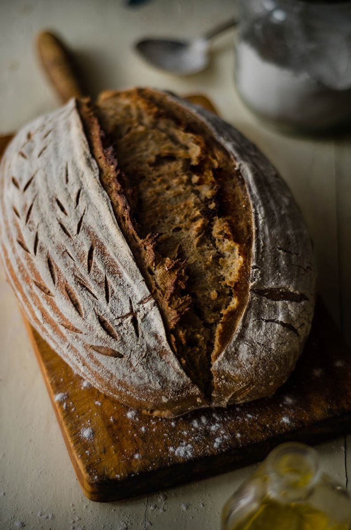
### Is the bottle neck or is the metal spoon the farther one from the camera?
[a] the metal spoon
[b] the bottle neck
a

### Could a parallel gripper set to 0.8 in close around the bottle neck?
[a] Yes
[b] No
b

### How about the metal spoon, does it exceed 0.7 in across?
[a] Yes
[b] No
a

